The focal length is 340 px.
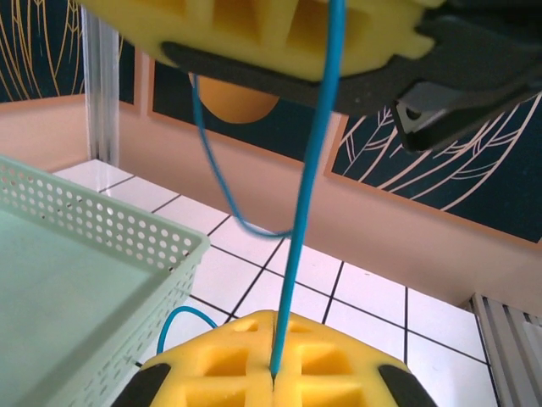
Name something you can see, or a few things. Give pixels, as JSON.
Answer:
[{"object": "blue cable", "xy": [305, 212]}]

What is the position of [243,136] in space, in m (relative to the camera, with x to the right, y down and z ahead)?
(-0.044, -0.117, 0.575)

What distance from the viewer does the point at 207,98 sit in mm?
573

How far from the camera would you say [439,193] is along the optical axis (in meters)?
0.492

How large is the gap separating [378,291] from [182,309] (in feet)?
0.908

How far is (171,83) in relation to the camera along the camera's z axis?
1.922 feet

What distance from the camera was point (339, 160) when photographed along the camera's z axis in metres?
0.529

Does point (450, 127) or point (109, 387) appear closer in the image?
point (450, 127)

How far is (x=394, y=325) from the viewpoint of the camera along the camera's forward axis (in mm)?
426

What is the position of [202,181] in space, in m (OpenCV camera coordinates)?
(-0.126, -0.044, 0.634)

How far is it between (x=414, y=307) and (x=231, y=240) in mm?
278

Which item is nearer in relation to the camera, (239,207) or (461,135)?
(461,135)

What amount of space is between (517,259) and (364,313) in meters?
0.253

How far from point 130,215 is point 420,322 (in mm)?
390

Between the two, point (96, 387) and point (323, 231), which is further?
point (323, 231)

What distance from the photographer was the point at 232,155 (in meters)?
0.595

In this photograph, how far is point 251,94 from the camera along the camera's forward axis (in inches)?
21.36

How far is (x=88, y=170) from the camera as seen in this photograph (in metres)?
0.599
